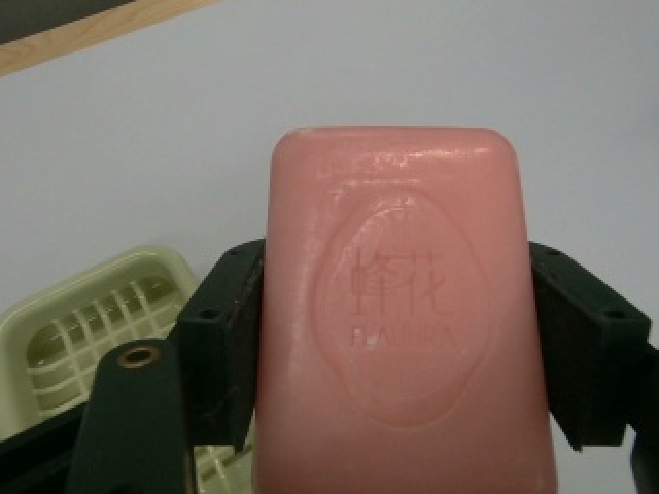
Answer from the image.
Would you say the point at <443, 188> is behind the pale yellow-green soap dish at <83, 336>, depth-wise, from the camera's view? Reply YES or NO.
NO.

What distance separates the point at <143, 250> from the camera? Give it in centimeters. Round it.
20 cm.

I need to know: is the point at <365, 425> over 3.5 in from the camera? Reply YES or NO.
NO.

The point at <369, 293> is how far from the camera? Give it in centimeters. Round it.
7 cm.

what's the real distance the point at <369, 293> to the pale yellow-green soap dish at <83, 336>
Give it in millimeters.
174 mm.

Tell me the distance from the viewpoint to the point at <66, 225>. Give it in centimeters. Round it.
25 cm.

